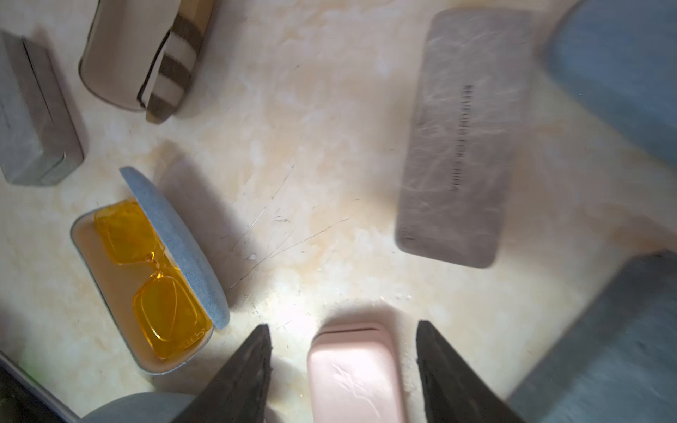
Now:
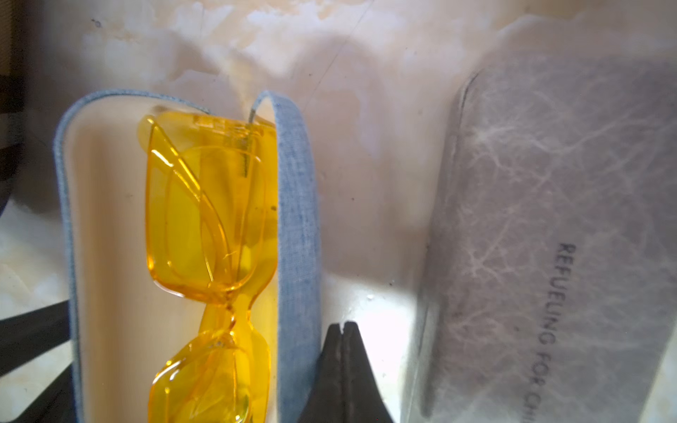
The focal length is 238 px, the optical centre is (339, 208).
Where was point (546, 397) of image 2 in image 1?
[464, 163]
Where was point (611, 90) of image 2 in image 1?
[481, 21]
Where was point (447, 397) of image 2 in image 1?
[416, 169]
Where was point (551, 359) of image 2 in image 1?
[465, 142]
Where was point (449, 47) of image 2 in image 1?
[422, 23]
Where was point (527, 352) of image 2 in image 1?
[454, 140]
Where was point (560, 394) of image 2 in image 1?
[471, 160]
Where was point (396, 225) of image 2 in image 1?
[394, 114]
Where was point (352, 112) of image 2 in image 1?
[372, 56]
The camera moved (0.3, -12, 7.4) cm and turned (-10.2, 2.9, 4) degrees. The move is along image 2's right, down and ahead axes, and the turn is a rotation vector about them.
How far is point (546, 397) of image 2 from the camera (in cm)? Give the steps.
Same point in image 1: (464, 163)
Lens distortion: small, but non-square pixels can throw off triangulation
Depth by eye ~ 7.9 cm
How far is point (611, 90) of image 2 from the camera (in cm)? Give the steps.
Same point in image 1: (481, 21)
Lens distortion: small, but non-square pixels can throw off triangulation
Depth by eye ~ 6.5 cm
